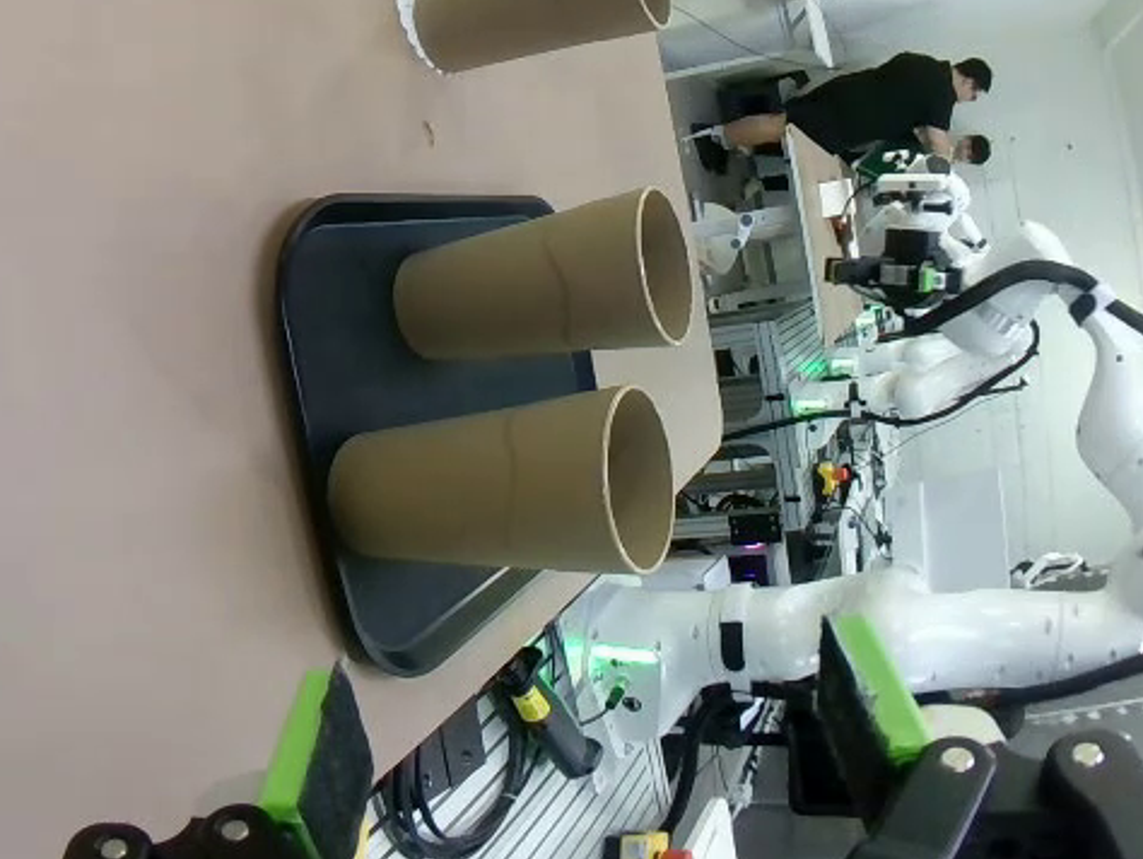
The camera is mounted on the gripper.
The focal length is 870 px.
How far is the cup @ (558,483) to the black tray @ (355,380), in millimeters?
153 mm
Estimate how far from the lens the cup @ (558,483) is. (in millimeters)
362 mm
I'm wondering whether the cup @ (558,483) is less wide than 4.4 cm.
no
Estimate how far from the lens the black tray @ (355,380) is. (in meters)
0.457 m
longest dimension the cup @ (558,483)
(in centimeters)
17.0 cm
